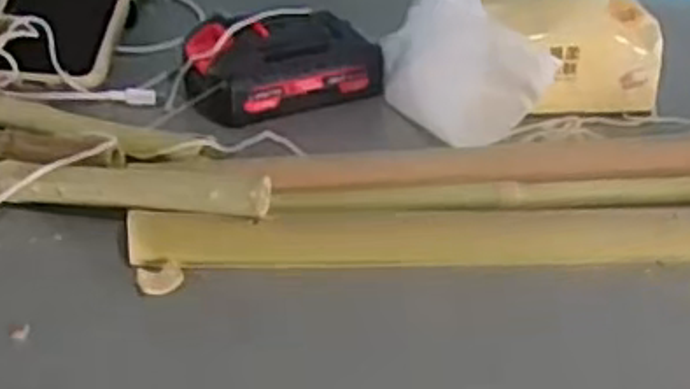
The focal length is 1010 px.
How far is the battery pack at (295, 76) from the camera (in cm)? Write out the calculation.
Endpoints: (184, 78), (383, 68)
True size ~ 12.4 cm
Apparent size = sqrt((383 - 184)**2 + (78 - 68)**2) = 199 px
Depth = focal length * true size / apparent size = 1010 * 12.4 / 199 = 62.9 cm
